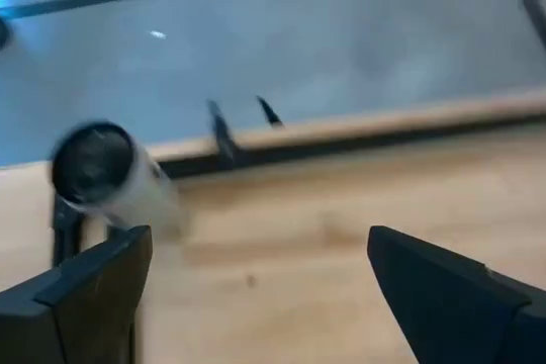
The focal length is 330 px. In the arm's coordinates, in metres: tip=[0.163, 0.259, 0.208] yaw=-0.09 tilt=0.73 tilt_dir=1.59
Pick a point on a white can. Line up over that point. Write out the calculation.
White can: at (109, 181)
Spot straight below the gripper: (269, 288)
Offset right in the picture ≈ -0.091 m
Offset up in the picture ≈ 0.050 m
Picture right, in the arm's axes = (cos(yaw), sin(yaw)) = (cos(-0.09), sin(-0.09)) = (0.996, -0.090)
Picture up, in the arm's axes = (-sin(yaw), cos(yaw)) = (0.090, 0.996)
Move = offset right * picture right + offset up * picture up = -0.091 * (0.996, -0.090) + 0.050 * (0.090, 0.996) = (-0.086, 0.058) m
Target = tip + move = (0.163, 0.259) + (-0.086, 0.058) = (0.077, 0.317) m
Distance to move = sqrt((-0.086)^2 + 0.058^2) = 0.104 m
Lined up to begin with (within 0.02 m)? 0.104 >= 0.02, so no
